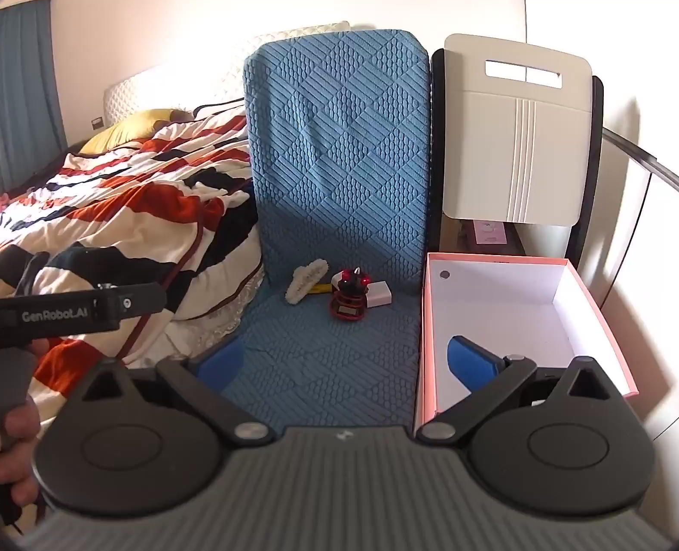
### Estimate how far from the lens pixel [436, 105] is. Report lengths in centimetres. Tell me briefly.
The camera is 44.2 cm from pixel [436, 105].

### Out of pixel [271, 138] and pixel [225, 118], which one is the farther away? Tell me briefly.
Pixel [225, 118] is the more distant one.

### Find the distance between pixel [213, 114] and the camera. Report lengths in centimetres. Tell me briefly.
121.5 cm or so.

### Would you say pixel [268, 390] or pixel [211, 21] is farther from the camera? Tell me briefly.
That's pixel [211, 21].

